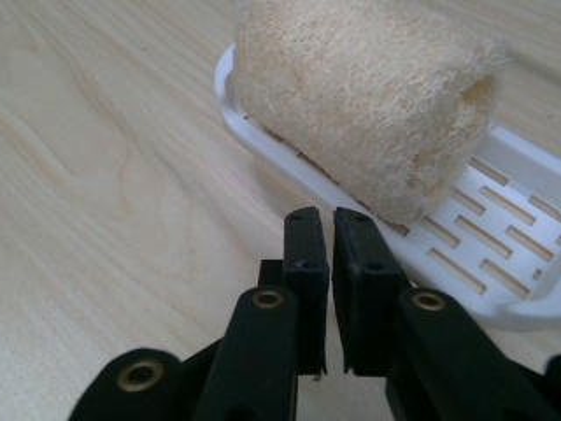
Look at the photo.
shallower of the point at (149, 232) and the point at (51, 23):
point at (149, 232)
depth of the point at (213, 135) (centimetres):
17
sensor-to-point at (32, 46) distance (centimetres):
20
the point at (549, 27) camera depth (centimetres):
19
